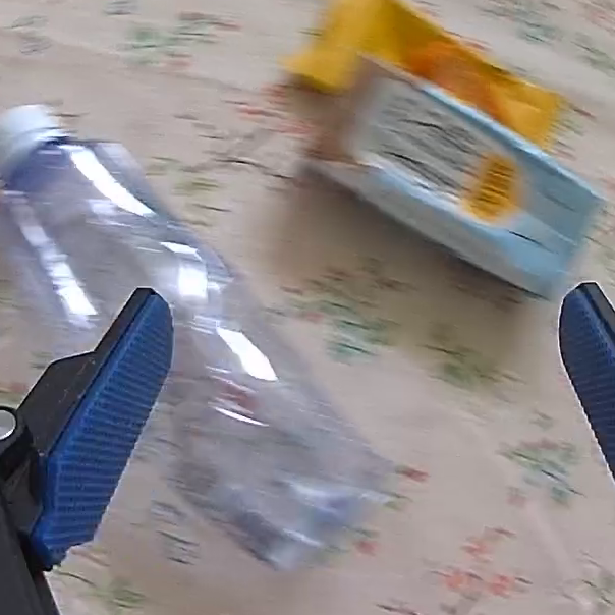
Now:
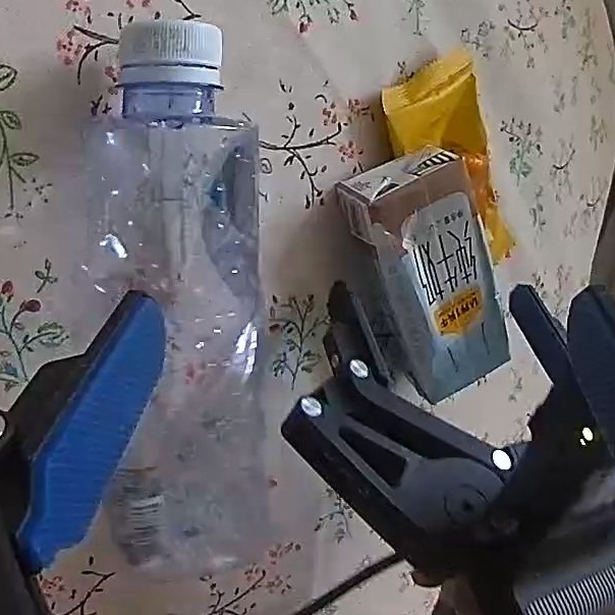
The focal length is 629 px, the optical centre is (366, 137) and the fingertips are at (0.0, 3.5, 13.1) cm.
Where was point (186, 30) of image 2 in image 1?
[8, 119]
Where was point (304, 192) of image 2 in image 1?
[267, 185]
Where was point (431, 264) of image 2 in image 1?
[416, 164]
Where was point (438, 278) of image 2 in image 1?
[437, 172]
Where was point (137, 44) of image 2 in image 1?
out of view
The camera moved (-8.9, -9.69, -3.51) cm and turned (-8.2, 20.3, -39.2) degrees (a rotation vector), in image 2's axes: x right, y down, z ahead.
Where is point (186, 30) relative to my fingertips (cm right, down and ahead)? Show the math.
In image 1: (8, 119)
Lens distortion: too large to triangulate
Estimated depth ≈ 17.1 cm
Right of the camera ≈ -5.1 cm
Down from the camera ≈ -3.0 cm
Offset = (right, down, depth) − fingertips = (-5.1, -3.0, 17.1) − (0.0, 3.5, 13.1) = (-5.1, -6.5, 4.0) cm
Between the fingers? no
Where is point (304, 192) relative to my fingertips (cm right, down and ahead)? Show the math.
In image 1: (267, 185)
Lens distortion: small
Without the rotation = (267, 185) rotated by (8.2, -20.3, 39.2) degrees = (53, -63)
Parallax in y = -63 − 192 = -255 px
Pixels from centre = -63 − 137 = -200 px
Depth = (focal length × move down − pixels from centre × move ahead) / parallax = (629 × (-9.69) − (-200) × (-3.51)) / (-255) = (-6095.01 − 702) / (-255) = -6797.01 / (-255) = 26.7 cm
Right of the camera = (x − centre x) × depth / focal length = (304 − 366) × 26.7 / 629 = -2.6 cm
Down from the camera = (y − centre y) × depth / focal length = (192 − 137) × 26.7 / 629 = 2.3 cm
Offset = (right, down, depth) − fingertips = (-2.6, 2.3, 26.7) − (0.0, 3.5, 13.1) = (-2.6, -1.2, 13.6) cm
Between the fingers? no
